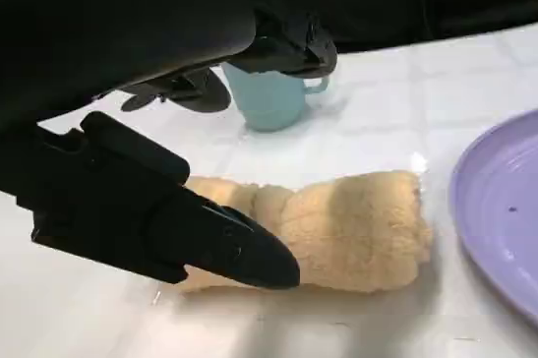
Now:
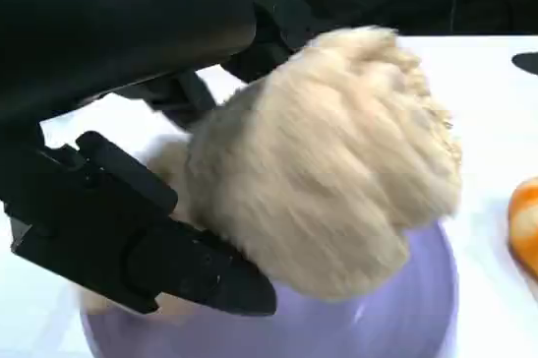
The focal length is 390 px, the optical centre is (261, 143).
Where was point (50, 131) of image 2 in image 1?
[322, 125]
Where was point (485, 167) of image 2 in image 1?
out of view
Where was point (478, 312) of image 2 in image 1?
out of view
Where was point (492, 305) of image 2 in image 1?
out of view
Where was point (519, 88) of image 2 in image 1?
out of view
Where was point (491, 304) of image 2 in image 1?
out of view
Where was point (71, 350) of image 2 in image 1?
[457, 316]
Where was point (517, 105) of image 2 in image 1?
out of view
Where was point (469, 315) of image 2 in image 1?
out of view
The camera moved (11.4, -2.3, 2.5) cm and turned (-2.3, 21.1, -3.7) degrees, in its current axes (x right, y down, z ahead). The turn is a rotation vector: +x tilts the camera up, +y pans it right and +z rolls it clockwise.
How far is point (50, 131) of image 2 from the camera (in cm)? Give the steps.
Match in image 1: (322, 125)
Lens distortion: small
Without the rotation = (322, 125) rotated by (2.3, -21.1, 3.7) degrees = (178, 108)
Disparity in x = 178 - 50 = 128 px
Pixels from centre = 178 - 261 = -83 px
Depth = (focal length * move right - pixels from centre * move ahead) / disparity = (390 * 11.4 - (-83) * 2.5) / 128 = (4446 - (-207.5)) / 128 = 4653.5 / 128 = 36.4 cm
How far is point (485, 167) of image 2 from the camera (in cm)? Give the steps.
Match in image 1: out of view, so can't triangulate
Depth ≈ 29.5 cm
